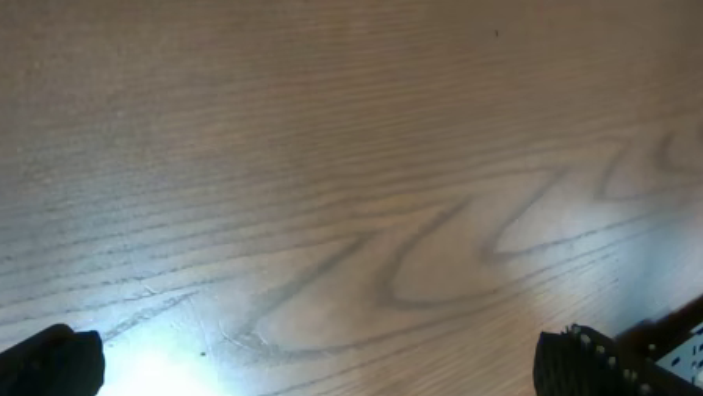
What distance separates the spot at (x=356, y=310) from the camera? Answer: Close to 32.8 cm.
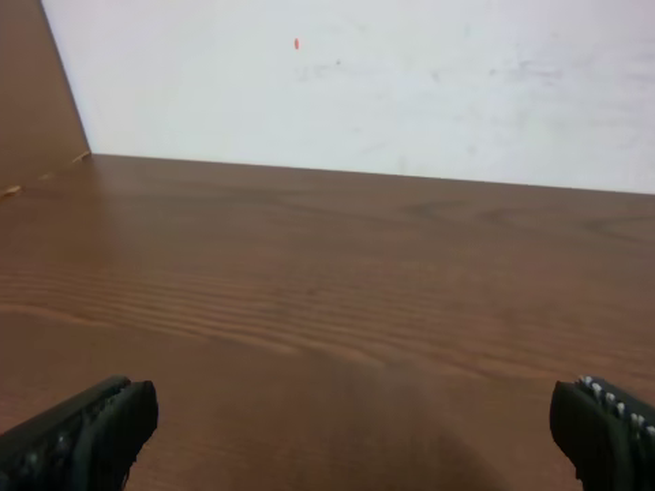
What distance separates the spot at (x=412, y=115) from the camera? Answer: Close to 57.1 cm.
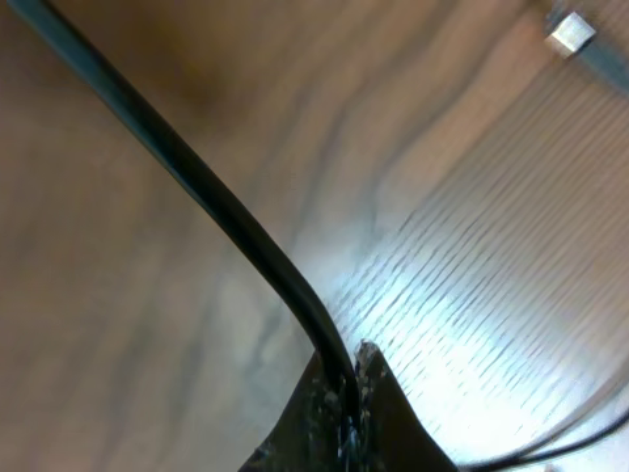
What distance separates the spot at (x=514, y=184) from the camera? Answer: Close to 16.7 cm.
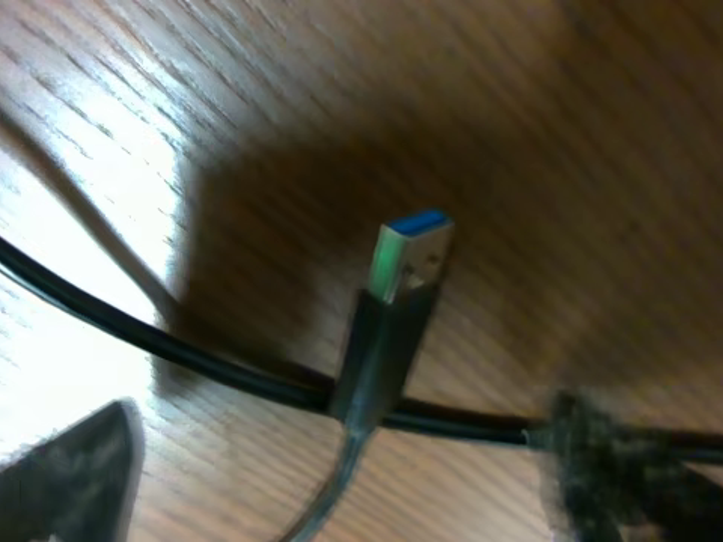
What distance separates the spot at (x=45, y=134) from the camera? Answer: Close to 7.8 cm.
